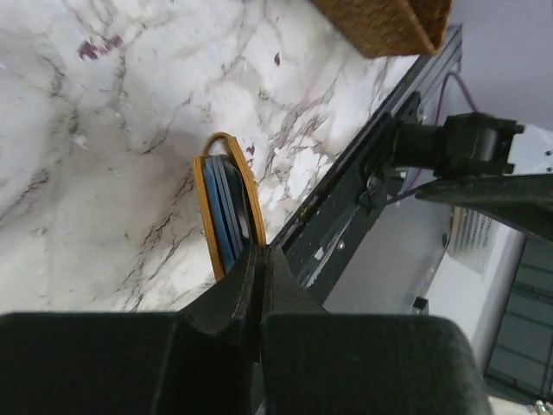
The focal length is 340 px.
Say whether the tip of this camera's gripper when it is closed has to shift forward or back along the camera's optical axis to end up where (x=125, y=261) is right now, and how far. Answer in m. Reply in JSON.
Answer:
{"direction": "forward", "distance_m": 0.068}

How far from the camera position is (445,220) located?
880 mm

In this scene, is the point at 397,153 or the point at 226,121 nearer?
the point at 226,121

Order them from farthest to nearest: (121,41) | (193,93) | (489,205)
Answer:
(193,93) > (121,41) > (489,205)

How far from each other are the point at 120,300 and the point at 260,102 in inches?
7.19

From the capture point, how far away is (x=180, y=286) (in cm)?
25.7

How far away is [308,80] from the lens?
1.056ft

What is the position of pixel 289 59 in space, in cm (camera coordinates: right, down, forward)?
(0.9, -13.3, 29.5)

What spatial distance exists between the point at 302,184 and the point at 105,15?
224 millimetres

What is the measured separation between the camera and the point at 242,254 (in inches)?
5.09

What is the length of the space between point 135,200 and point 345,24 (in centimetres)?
25.5

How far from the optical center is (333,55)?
34.5cm

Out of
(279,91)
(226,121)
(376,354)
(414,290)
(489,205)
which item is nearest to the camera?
(376,354)

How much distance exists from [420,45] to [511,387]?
235.4cm

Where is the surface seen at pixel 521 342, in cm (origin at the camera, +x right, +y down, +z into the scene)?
(148.8, 80.5, 205.8)

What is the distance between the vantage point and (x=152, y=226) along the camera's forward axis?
0.23 m

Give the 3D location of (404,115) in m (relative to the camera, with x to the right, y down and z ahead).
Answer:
(0.187, -0.144, 0.503)

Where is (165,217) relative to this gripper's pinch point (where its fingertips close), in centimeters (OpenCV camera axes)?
(-7.2, -1.5, 8.4)

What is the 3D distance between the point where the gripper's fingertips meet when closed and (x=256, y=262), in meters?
0.03

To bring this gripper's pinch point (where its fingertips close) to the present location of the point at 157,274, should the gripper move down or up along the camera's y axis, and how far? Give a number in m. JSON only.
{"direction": "down", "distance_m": 0.025}

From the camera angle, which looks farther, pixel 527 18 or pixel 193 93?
pixel 527 18

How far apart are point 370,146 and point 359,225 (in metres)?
0.11

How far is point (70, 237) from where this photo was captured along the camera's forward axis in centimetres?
18.8

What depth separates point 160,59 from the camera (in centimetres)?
20.5

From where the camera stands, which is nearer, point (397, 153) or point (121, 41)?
point (121, 41)

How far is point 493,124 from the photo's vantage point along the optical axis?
1.286ft
